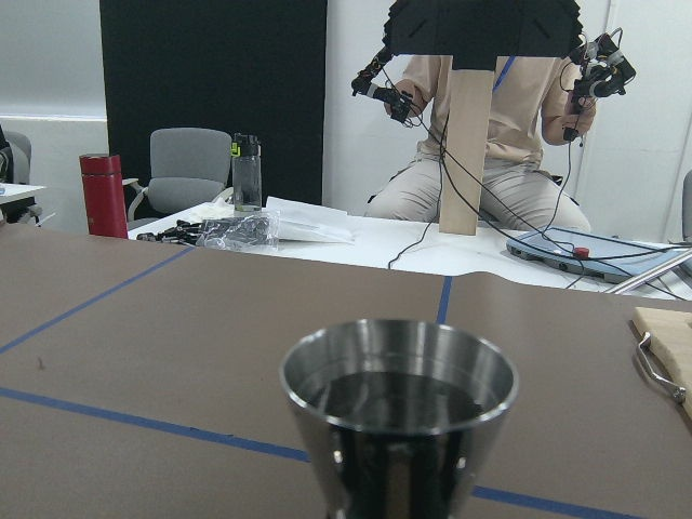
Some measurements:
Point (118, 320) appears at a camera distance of 0.55 m.
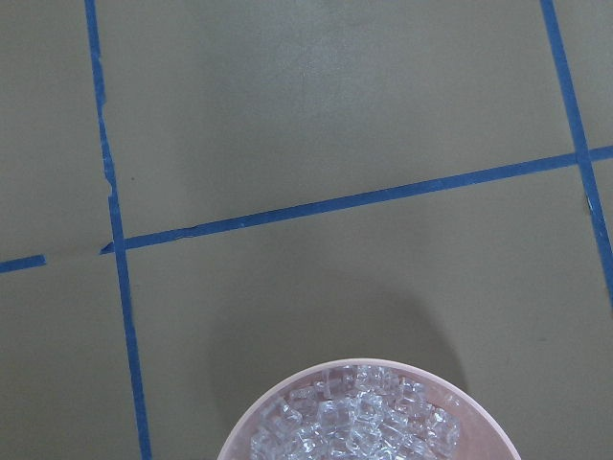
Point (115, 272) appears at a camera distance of 0.40 m.
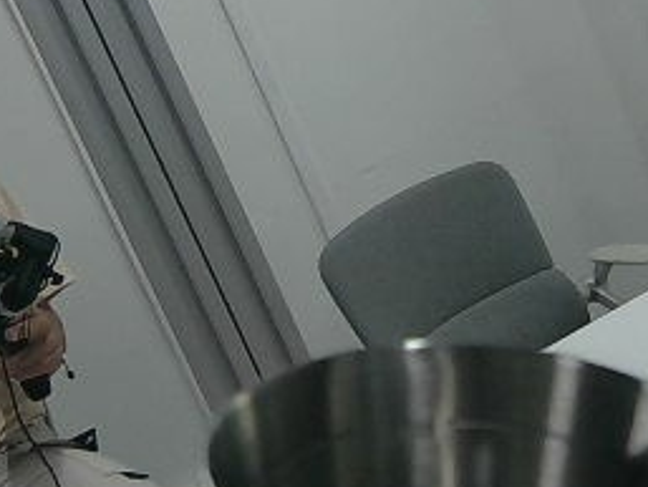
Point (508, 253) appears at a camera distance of 2.21 m.
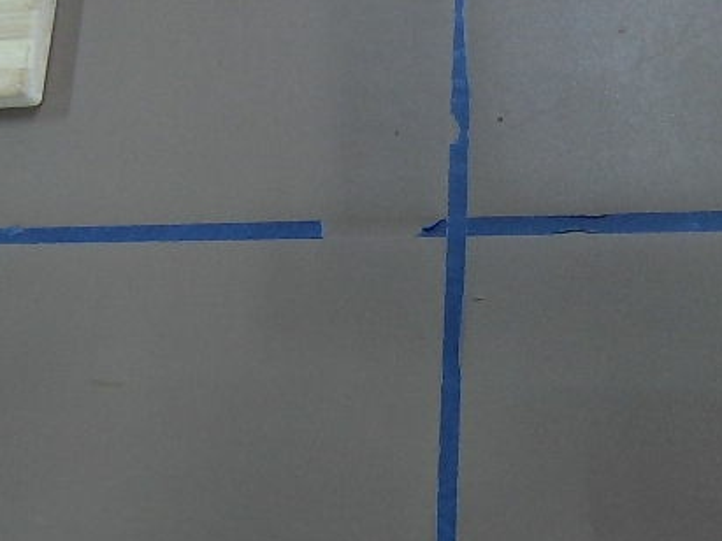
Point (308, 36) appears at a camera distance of 0.47 m.
